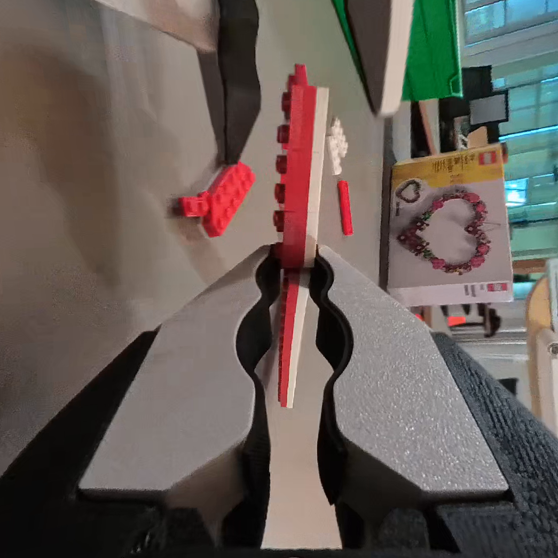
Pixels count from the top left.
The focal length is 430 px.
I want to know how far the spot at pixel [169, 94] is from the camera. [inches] roughly 7.4 inches
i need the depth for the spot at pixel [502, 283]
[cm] roughly 46.7 centimetres
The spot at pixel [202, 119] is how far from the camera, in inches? roughly 8.2 inches
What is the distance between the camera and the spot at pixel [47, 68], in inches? roughly 5.4 inches
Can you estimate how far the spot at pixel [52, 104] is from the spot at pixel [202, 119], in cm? roughly 8.1 centimetres
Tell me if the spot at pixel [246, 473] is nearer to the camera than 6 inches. yep
